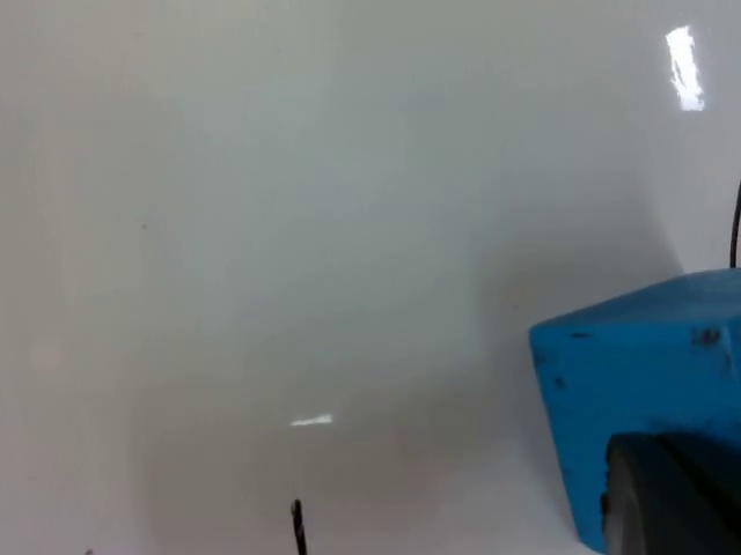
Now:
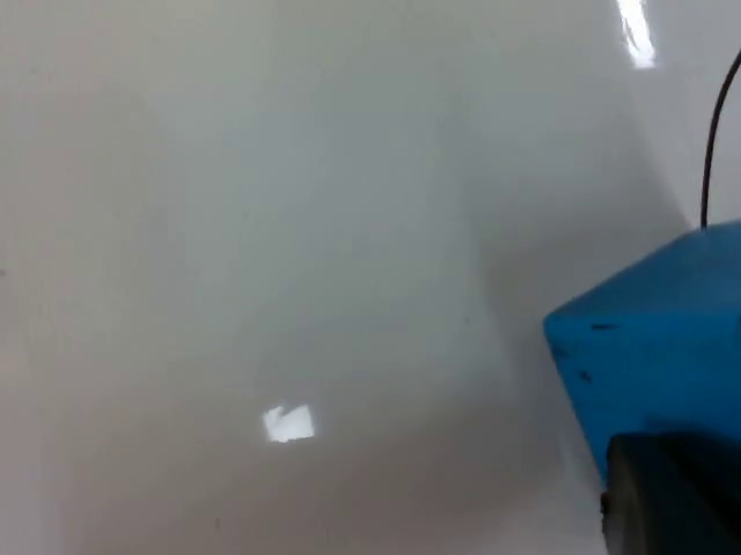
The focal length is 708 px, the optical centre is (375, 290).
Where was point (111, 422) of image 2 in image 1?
[213, 359]
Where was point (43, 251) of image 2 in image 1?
[171, 212]
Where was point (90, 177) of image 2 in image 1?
[213, 154]
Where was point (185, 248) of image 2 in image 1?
[283, 220]
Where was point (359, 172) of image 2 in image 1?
[431, 170]
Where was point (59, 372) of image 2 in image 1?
[175, 313]
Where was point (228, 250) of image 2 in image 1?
[317, 226]
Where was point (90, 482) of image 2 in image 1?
[193, 407]
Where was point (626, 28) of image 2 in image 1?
[676, 69]
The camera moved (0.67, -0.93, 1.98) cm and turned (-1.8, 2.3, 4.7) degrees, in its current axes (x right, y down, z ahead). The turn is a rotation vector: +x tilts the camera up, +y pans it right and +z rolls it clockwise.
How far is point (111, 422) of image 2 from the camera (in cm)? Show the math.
In image 1: (213, 359)
Lens distortion: small
Without the rotation = (213, 359) rotated by (1.8, -2.3, -4.7) degrees = (189, 351)
Parallax in x = 189 - 111 = 78 px
Pixels from centre = 189 - 375 = -186 px
Depth = (focal length · move right - pixels from centre · move ahead) / parallax = (708 · 0.67 - (-186) · 1.98) / 78 = (474.36 - (-368.28)) / 78 = 842.64 / 78 = 10.8 cm
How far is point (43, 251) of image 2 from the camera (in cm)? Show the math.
In image 1: (171, 212)
Lens distortion: small
Without the rotation = (171, 212) rotated by (1.8, -2.3, -4.7) degrees = (132, 207)
Parallax in x = 132 - 43 = 89 px
Pixels from centre = 132 - 375 = -243 px
Depth = (focal length · move right - pixels from centre · move ahead) / parallax = (708 · 0.67 - (-243) · 1.98) / 89 = (474.36 - (-481.14)) / 89 = 955.5 / 89 = 10.7 cm
